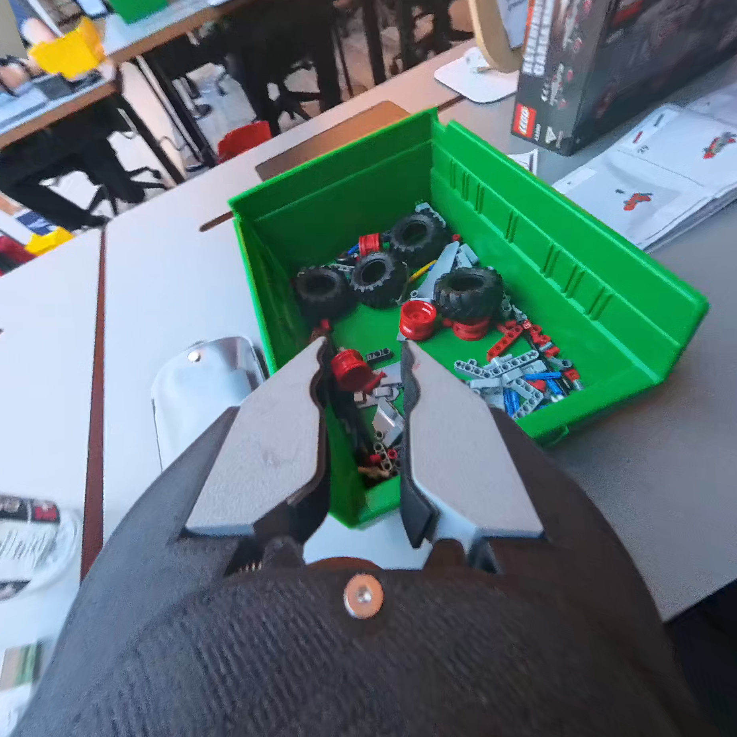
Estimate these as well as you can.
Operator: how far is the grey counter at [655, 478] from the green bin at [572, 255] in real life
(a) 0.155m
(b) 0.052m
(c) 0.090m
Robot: (a)
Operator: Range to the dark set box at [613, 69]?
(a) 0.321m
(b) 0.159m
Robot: (a)
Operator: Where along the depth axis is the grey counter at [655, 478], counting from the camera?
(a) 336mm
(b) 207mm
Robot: (b)
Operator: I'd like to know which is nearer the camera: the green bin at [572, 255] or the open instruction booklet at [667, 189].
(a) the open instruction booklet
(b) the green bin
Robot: (b)
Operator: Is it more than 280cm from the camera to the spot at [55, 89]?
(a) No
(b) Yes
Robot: (a)
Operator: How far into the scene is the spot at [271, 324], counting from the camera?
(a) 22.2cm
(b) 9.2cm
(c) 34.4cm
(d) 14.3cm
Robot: (a)
